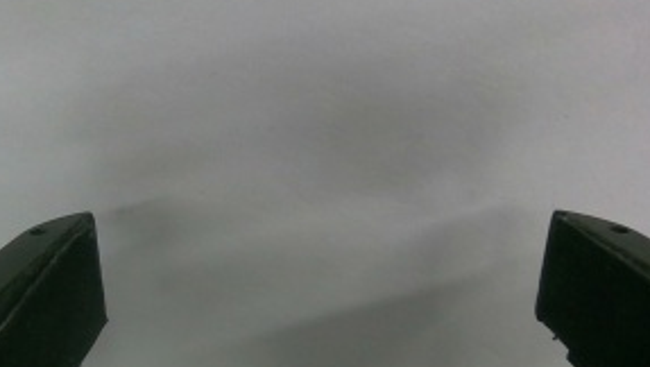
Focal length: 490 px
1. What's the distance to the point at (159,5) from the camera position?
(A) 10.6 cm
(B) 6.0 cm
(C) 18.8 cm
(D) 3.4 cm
(A)
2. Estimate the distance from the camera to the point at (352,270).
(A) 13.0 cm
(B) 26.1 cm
(A)
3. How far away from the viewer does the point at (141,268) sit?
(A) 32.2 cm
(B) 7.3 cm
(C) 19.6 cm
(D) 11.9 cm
(D)
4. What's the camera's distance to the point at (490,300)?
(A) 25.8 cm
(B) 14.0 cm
(B)
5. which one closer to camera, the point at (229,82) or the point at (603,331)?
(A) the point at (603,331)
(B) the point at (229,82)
(A)
